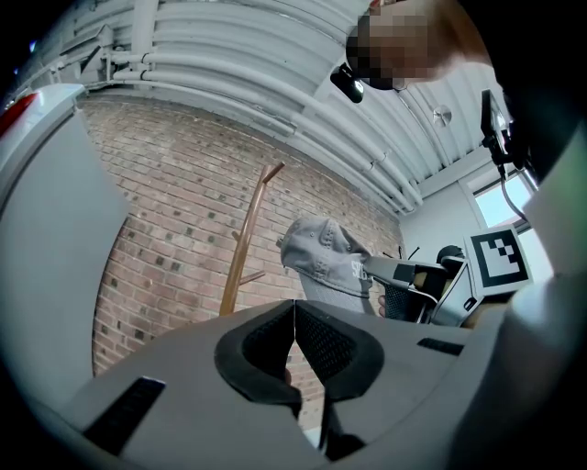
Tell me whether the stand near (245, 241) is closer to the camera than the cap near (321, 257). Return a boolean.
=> false
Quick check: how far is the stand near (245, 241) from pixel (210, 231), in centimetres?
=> 39.1 centimetres
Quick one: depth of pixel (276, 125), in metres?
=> 0.990 metres
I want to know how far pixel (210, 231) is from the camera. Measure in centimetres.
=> 62.5 centimetres
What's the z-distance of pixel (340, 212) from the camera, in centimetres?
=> 119.4 centimetres
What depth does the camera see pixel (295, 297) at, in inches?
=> 28.8 inches
